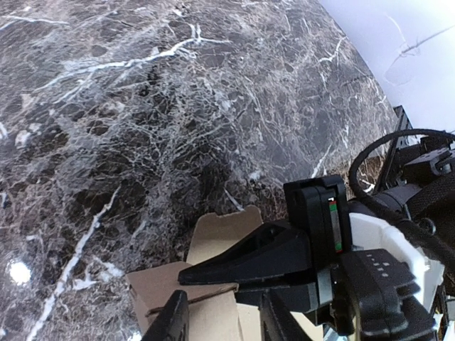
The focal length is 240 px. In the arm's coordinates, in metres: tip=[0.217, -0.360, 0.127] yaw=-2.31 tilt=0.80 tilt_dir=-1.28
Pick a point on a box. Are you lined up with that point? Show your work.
Box: pixel (217, 317)
Spot straight below the gripper: (200, 287)
Gap right in the image ≈ 0.005 m
Gap up in the image ≈ -0.016 m
Image right, in the arm's axes = (cos(yaw), sin(yaw)) = (cos(-2.31), sin(-2.31)) = (-0.674, -0.739)
Image up, in the arm's axes = (-sin(yaw), cos(yaw)) = (0.739, -0.674)
Move = gap right · image right + gap up · image up = 0.005 · (-0.674, -0.739) + (-0.016) · (0.739, -0.674) = (-0.015, 0.007) m
Target = tip + move = (0.217, -0.360) + (-0.015, 0.007) = (0.202, -0.353) m
Distance to move = √((-0.015)² + 0.007²) = 0.017 m
Lined up (within 0.02 m)? 0.017 < 0.02, so yes
